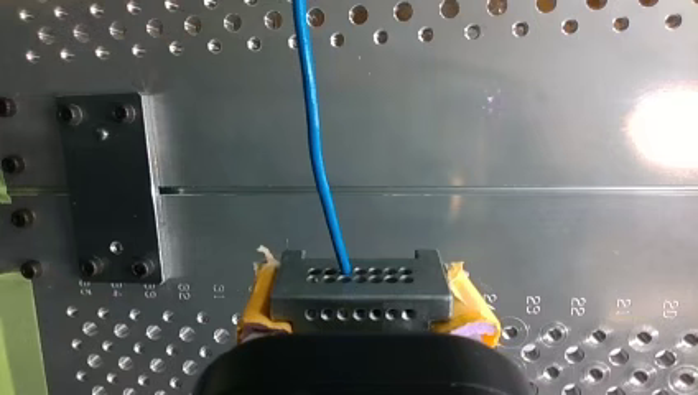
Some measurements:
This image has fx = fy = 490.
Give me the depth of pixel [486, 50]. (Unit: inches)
About 8.6 in.
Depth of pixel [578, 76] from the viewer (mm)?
About 214 mm.
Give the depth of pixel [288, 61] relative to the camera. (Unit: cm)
About 23.4 cm.
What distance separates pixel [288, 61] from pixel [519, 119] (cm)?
About 10.9 cm.
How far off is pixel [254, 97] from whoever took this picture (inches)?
About 9.5 in.
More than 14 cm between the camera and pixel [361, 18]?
Yes.
